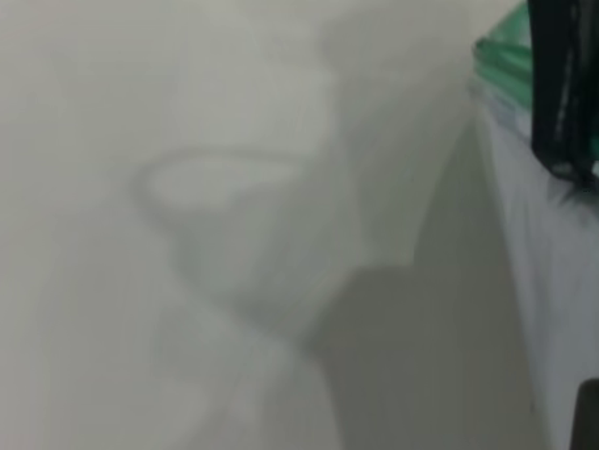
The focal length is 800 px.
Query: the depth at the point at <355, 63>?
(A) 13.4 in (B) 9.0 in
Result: A
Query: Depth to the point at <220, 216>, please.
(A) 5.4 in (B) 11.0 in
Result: B
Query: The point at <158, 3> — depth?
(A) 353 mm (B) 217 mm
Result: A
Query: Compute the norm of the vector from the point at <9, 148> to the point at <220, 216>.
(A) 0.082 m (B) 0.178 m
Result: A
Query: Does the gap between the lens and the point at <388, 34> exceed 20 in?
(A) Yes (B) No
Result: B
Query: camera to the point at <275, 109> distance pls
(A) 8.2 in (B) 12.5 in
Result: B
